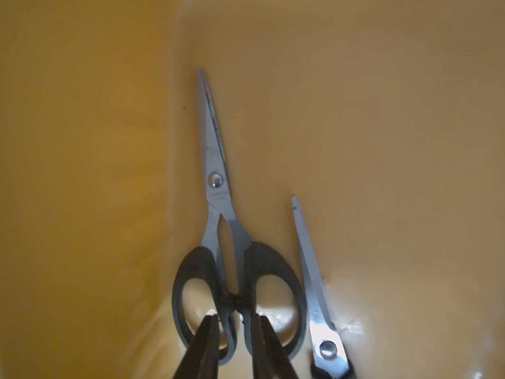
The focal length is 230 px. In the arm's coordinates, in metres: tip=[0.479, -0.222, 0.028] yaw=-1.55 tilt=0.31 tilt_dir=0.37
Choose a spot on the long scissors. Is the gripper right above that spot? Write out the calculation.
Long scissors: at (260, 262)
Going straight down, the gripper lands at: (241, 302)
Gap right in the image ≈ 0.008 m
Gap up in the image ≈ 0.018 m
Image right, in the arm's axes = (cos(yaw), sin(yaw)) = (cos(-1.55), sin(-1.55)) = (0.021, -1.000)
Image up, in the arm's axes = (-sin(yaw), cos(yaw)) = (1.000, 0.021)
Move = gap right * image right + gap up * image up = 0.008 * (0.021, -1.000) + 0.018 * (1.000, 0.021) = (0.018, -0.008) m
Target = tip + move = (0.479, -0.222) + (0.018, -0.008) = (0.497, -0.230) m
Distance to move = sqrt(0.018^2 + (-0.008)^2) = 0.01970 m
Lined up (within 0.02 m)? 0.01970 < 0.02, so yes
